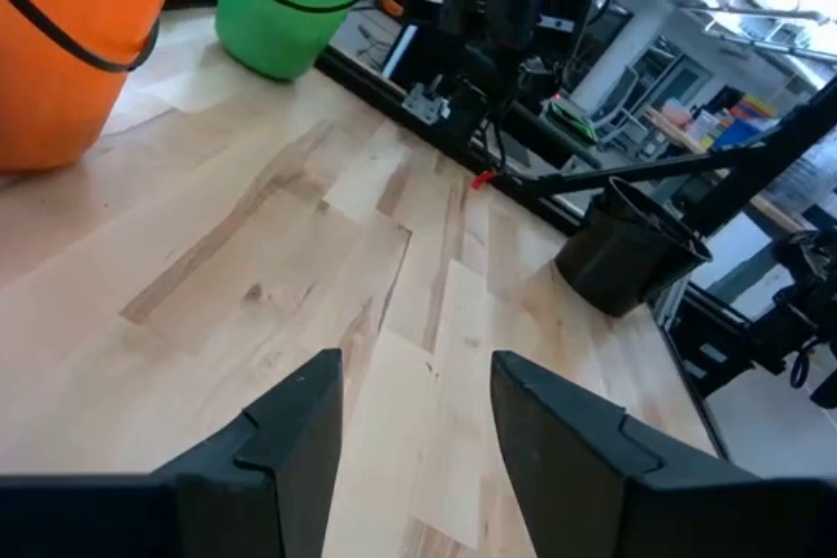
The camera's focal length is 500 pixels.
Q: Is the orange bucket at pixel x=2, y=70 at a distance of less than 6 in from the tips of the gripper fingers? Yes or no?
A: No
